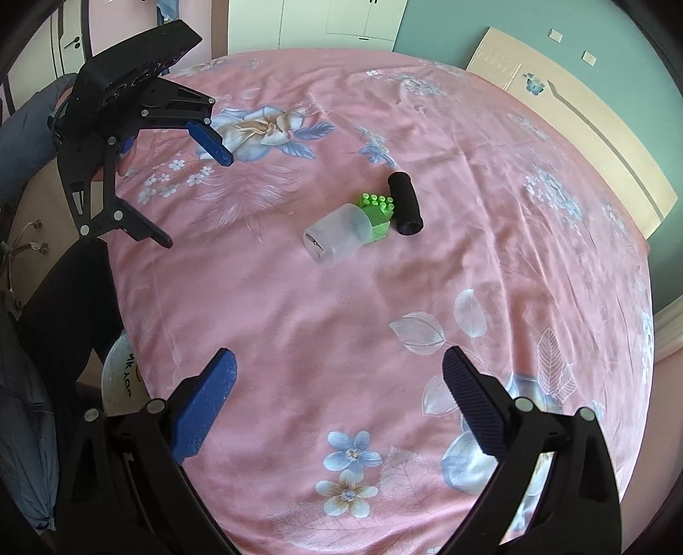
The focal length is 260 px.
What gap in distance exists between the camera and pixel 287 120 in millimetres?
404

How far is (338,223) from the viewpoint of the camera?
0.842 ft

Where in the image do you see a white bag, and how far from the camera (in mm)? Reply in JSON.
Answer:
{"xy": [124, 375], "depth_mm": 429}

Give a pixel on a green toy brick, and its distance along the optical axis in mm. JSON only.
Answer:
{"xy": [377, 213], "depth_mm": 293}

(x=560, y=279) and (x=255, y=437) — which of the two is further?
(x=560, y=279)

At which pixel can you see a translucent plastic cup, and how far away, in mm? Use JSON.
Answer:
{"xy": [337, 240], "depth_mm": 249}

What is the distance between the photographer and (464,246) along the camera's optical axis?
32.3 centimetres

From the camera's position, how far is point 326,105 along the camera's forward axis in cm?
46.1

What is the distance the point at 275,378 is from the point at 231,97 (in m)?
0.59

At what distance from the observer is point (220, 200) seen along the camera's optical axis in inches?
11.39

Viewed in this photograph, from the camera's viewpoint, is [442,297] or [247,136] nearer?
[442,297]

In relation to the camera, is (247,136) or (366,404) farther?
(247,136)

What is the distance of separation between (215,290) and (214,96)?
0.53 meters

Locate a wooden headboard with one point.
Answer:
[598,124]

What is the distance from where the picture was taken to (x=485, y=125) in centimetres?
63.9

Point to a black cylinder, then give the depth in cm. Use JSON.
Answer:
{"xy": [404, 203], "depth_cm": 30.7}

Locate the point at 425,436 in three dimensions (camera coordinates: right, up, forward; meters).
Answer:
(0.077, -0.139, 0.193)

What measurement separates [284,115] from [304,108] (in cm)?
5.3

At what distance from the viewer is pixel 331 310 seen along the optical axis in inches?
9.78

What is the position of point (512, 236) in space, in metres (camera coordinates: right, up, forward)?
(0.285, 0.071, 0.357)

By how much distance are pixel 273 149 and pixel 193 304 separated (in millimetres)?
261

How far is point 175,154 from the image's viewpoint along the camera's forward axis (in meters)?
0.32

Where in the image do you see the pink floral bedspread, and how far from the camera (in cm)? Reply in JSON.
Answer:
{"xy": [342, 307], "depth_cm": 25.2}
